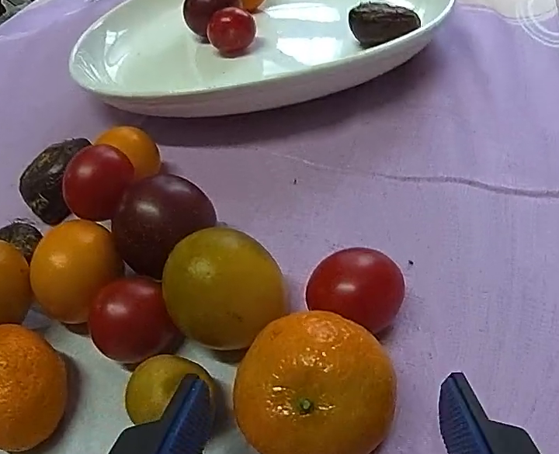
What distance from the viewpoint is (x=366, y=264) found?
0.141m

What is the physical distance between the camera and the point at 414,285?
6.33 inches

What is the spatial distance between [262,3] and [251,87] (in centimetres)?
18.9

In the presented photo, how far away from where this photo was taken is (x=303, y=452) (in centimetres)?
10.8

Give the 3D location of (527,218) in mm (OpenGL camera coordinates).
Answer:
(97, 5, -171)

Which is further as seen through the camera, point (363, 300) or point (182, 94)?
point (182, 94)

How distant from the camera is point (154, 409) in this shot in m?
0.125

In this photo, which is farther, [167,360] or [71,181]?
[71,181]

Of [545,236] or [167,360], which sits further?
[545,236]

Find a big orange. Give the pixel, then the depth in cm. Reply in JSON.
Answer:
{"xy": [314, 389], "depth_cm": 10.9}

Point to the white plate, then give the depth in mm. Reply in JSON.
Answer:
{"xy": [138, 75], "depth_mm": 301}

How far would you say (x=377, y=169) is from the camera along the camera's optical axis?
20.4 cm

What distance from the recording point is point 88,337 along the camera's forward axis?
0.559ft

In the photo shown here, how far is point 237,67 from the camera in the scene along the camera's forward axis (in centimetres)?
28.1

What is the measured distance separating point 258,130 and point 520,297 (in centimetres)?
14.9

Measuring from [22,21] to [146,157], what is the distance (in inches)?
17.58

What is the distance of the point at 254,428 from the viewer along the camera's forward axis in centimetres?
11.4

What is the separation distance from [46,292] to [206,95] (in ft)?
0.359

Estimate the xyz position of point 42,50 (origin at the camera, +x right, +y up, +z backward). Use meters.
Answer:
(-0.234, 0.174, -0.406)
